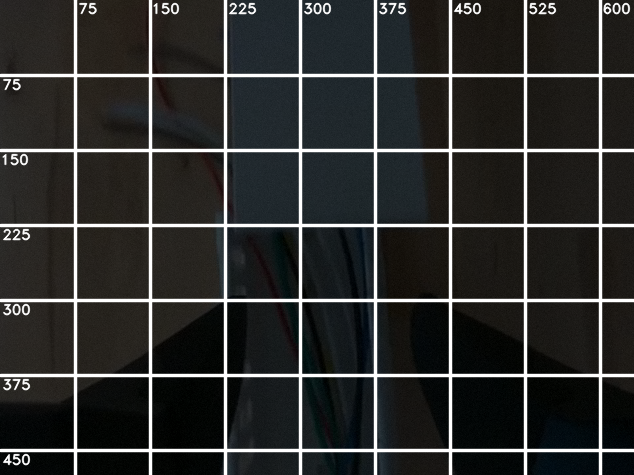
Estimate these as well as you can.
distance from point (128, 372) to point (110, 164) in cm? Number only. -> 15.7
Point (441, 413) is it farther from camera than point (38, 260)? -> no
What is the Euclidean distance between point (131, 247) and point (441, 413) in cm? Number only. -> 15.1
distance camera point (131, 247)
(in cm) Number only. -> 18.8
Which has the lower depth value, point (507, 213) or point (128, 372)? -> point (128, 372)
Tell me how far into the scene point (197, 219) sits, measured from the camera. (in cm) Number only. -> 18.7
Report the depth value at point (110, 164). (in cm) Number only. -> 19.4
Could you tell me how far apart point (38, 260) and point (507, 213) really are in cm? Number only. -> 20.9
